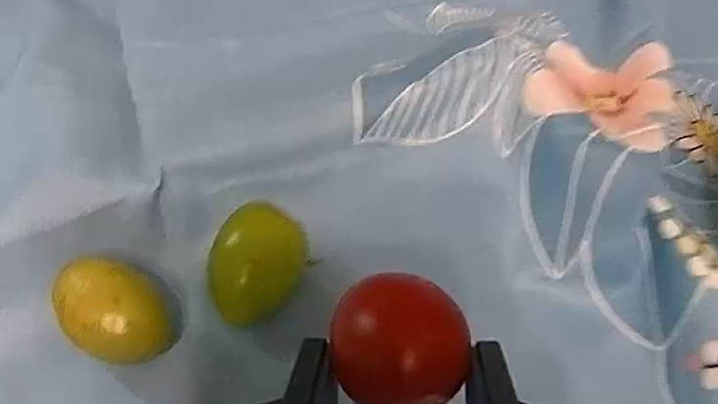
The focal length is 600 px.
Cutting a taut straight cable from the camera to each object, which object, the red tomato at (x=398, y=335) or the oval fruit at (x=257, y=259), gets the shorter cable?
the red tomato

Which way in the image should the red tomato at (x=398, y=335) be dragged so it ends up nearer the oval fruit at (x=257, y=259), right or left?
left

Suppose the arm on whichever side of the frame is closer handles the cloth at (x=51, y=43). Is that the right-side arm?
no

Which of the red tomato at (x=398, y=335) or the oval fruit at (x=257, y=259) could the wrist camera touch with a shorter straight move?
the red tomato

